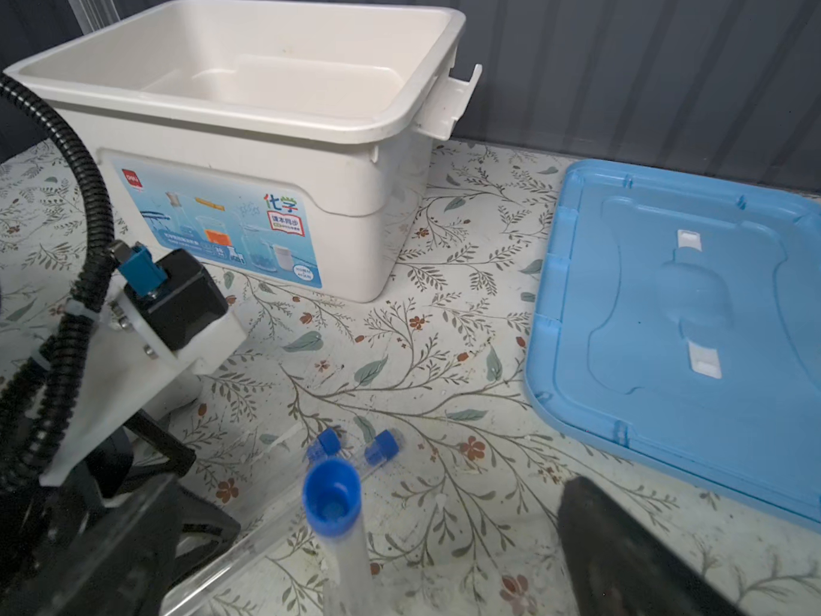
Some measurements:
(1) If the goal is to get the blue lid @ <720, 324> nearer the photo's vertical midline, should I tap its left or right side?
A) left B) right
Solution: B)
(2) In standard image coordinates, is the x value of the blue lid @ <720, 324> greater than half the image width?
A) yes B) no
Solution: A)
